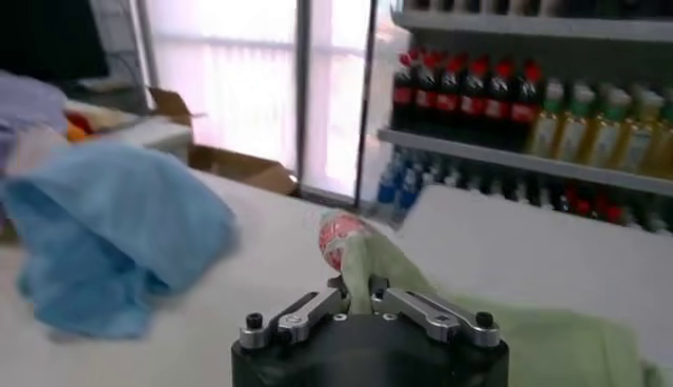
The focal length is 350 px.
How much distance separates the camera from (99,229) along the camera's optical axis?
304 mm

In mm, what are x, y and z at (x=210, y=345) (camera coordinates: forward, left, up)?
(288, 105, -122)

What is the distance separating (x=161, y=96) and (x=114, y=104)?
345mm

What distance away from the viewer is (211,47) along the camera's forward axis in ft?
7.012

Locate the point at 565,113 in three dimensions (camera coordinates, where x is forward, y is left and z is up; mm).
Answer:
(956, -636, 239)

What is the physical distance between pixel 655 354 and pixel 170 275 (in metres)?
0.453

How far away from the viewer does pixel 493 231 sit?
477mm

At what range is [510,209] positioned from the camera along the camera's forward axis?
54.0cm

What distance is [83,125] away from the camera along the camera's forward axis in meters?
0.762

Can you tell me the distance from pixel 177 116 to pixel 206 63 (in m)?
0.401

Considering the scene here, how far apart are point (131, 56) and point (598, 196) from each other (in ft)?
9.117

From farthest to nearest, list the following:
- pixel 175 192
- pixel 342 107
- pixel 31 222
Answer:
pixel 342 107
pixel 175 192
pixel 31 222

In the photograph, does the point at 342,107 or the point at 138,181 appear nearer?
the point at 138,181

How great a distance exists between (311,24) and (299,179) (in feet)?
2.879

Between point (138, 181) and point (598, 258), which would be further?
point (598, 258)

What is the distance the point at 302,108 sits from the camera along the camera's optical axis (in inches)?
77.96

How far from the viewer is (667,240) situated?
482 mm

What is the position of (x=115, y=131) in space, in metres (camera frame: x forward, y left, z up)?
(0.758, 0.488, 0.148)

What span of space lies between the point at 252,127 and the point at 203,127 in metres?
0.422

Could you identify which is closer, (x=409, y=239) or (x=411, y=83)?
(x=409, y=239)

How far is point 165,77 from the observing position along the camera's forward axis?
2.374 metres

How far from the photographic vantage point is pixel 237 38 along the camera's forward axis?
6.698ft

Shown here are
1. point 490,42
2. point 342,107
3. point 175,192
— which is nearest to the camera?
point 175,192
